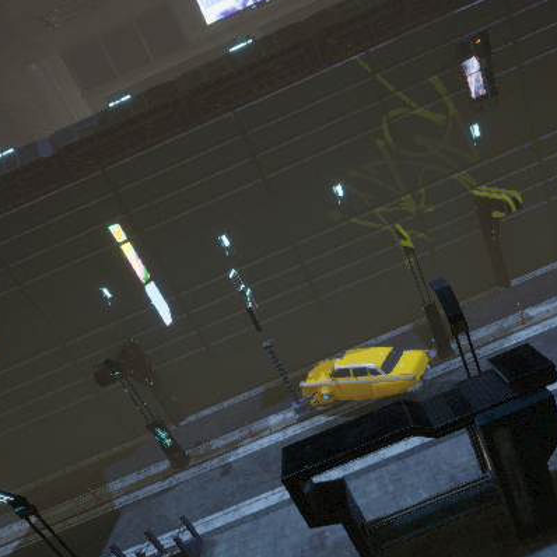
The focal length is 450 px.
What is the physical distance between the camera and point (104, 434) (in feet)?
79.3

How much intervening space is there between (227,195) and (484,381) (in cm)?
1469

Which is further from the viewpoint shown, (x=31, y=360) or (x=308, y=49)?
(x=31, y=360)

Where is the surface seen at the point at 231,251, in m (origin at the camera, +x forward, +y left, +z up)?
(21.65, 2.01, 1.13)

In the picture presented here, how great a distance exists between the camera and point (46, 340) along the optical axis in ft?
75.5

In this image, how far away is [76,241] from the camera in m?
21.6

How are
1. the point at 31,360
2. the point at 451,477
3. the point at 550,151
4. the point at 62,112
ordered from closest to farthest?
the point at 451,477 < the point at 550,151 < the point at 31,360 < the point at 62,112

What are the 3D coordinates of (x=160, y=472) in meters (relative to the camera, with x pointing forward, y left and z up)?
(19.34, 5.00, -8.42)

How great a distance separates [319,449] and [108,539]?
11807 millimetres

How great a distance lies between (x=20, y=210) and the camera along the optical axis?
2138 centimetres

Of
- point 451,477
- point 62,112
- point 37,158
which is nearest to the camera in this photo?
point 451,477

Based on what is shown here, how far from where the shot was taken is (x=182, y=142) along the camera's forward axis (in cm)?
2044

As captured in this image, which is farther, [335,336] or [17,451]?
[17,451]

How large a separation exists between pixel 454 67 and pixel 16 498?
21105 millimetres

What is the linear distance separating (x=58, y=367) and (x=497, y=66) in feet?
80.0

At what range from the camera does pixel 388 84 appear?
19.5m

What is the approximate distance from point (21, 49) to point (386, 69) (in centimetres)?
3219

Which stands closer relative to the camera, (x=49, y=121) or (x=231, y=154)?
(x=231, y=154)

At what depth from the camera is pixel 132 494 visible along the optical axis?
18.7 metres

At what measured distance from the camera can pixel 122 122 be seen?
68.5 feet

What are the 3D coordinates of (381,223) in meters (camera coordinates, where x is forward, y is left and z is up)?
(20.83, -4.88, 2.49)

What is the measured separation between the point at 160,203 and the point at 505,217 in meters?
15.9

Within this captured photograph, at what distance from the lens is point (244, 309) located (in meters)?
22.1
